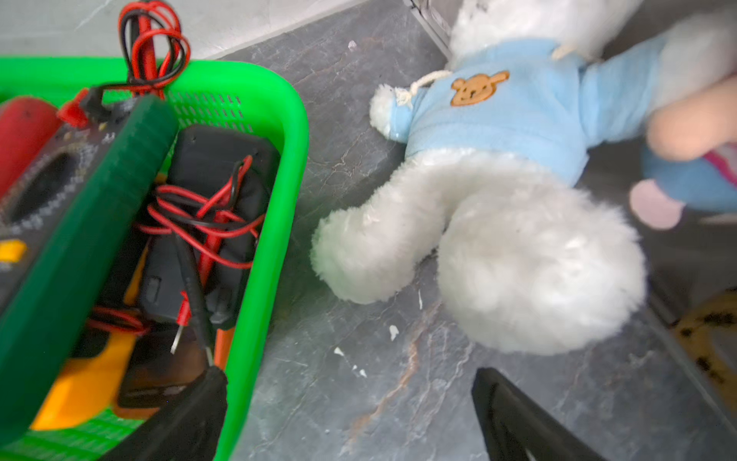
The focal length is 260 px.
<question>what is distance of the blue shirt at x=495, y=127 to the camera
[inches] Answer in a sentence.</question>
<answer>The camera is separated from the blue shirt at x=495, y=127 by 6.7 in.</answer>
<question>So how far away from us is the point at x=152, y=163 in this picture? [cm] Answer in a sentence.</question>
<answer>From the viewpoint of this photo, the point at x=152, y=163 is 15.6 cm away.</answer>
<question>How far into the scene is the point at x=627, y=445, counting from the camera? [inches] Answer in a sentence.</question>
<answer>In this image, the depth of the point at x=627, y=445 is roughly 7.0 in.</answer>
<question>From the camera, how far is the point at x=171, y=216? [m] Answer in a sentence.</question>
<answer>Seen from the camera, the point at x=171, y=216 lies at a depth of 0.146 m.</answer>
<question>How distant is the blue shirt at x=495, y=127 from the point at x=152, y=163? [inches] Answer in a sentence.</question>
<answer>The distance separating the point at x=152, y=163 and the blue shirt at x=495, y=127 is roughly 8.5 in.</answer>
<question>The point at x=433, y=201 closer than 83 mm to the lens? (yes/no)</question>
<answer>No.</answer>
